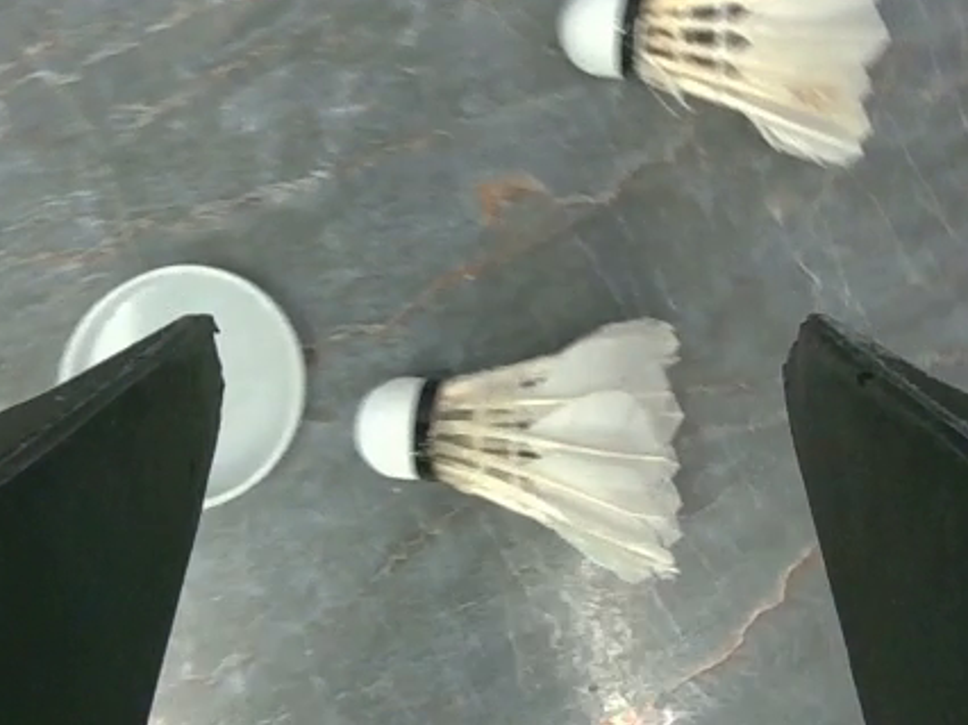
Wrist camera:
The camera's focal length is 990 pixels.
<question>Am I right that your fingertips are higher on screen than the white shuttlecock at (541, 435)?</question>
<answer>Yes.</answer>
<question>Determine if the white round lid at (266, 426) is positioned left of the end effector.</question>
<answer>Yes.</answer>
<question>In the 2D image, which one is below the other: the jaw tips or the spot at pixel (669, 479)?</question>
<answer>The spot at pixel (669, 479).</answer>
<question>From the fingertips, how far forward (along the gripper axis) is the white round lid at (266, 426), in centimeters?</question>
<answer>4.5</answer>
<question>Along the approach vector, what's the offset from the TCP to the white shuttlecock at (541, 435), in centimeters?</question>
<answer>2.7</answer>
